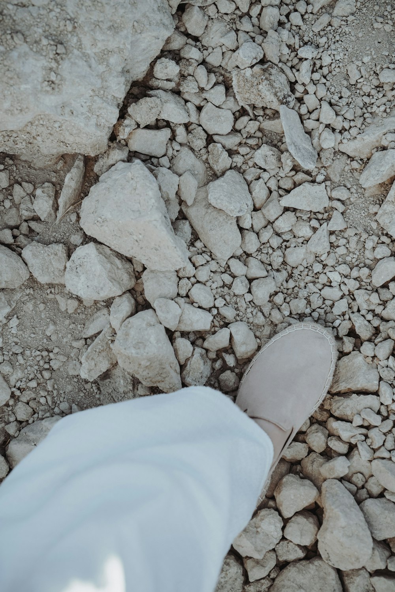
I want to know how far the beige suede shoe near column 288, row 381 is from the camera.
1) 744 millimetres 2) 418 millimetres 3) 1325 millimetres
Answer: 1)
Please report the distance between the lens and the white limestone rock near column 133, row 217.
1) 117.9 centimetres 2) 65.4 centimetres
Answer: 2)
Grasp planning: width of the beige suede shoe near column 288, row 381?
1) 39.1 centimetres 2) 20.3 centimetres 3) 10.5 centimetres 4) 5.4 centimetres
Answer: 3)
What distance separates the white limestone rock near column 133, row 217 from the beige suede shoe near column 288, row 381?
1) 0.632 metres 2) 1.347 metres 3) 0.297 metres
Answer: 3)
